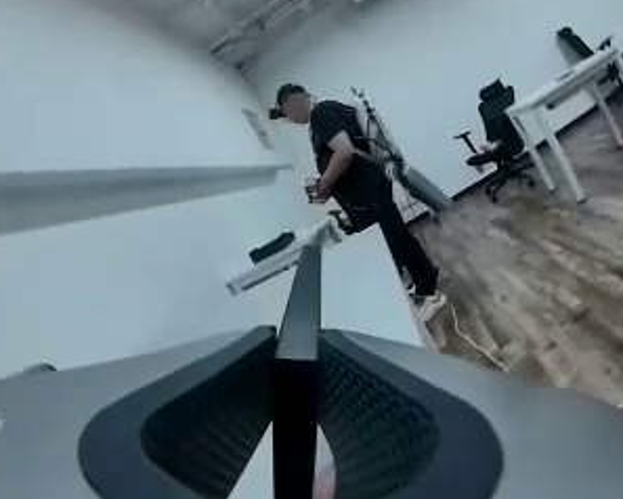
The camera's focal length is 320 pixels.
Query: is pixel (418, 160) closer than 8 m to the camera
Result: Yes.
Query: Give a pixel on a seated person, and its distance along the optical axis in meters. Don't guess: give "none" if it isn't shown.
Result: none
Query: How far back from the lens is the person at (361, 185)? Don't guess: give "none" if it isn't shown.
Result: 1.59 m.
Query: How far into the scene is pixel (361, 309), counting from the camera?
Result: 0.47 m.
